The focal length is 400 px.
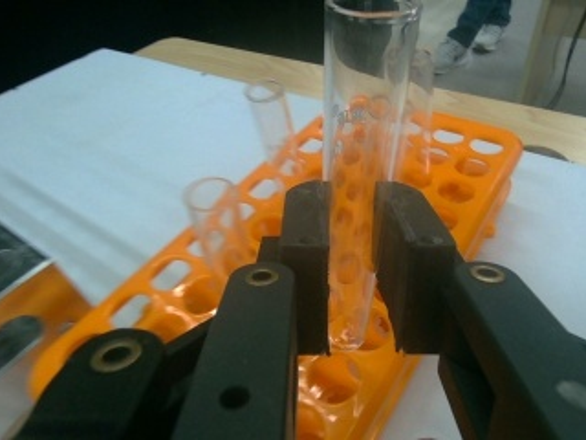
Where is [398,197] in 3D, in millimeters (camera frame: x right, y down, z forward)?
(25, -6, 94)

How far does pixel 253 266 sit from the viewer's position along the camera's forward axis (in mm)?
79

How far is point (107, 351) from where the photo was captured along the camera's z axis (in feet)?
0.205

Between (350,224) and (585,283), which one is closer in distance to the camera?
(350,224)

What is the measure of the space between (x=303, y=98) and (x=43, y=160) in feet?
0.789

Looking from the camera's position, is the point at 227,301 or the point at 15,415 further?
the point at 15,415

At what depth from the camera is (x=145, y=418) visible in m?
0.055

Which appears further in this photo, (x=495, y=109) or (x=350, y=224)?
(x=495, y=109)

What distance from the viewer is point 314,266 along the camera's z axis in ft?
0.260

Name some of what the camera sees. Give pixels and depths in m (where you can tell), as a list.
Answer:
- clear glass test tube (365,138)
- orange plastic rack (473,156): 0.213 m

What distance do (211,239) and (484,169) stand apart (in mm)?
158

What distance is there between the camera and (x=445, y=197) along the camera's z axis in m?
0.201

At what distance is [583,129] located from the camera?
32.4cm

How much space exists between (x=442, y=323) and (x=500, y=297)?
0.057ft

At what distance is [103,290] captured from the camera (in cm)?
25.0

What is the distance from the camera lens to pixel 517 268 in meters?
0.216

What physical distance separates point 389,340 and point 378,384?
0.67 inches

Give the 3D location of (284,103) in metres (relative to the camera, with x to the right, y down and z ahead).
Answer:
(-0.003, -0.046, 0.158)
